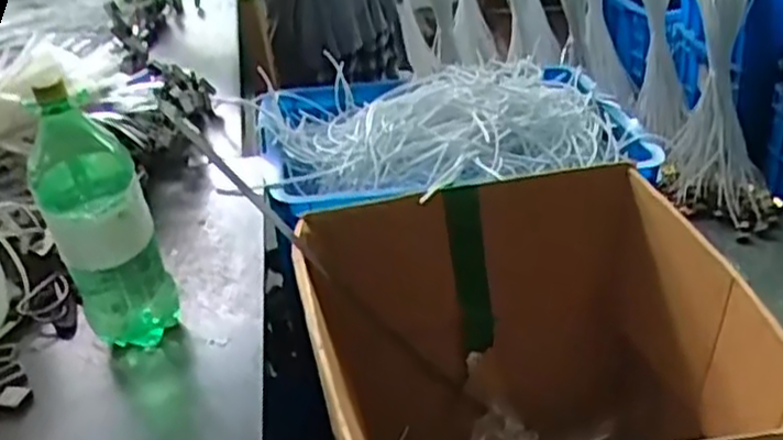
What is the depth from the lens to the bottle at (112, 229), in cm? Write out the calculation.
Edge pixels: (45, 85), (151, 347)
Physical size across the view ≈ 31.3 cm
Size in the image = √((151 − 45)² + (347 − 85)²) = 283 px
Focal length ≈ 810 px
Distance = focal length × physical size ÷ size in the image = 810 × 31.3 ÷ 283 = 89.6 cm
